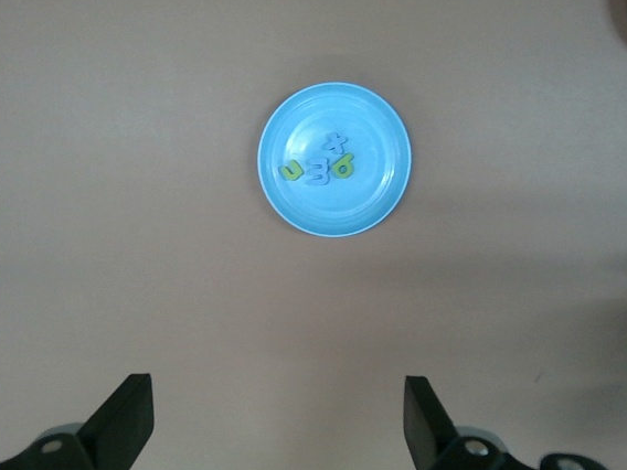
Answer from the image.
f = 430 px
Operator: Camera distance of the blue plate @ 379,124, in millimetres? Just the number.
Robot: 564
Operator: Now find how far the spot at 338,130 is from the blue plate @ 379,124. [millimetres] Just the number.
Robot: 54
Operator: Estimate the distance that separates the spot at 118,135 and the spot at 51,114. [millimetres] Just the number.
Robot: 95
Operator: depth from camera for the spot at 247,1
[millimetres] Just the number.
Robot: 548
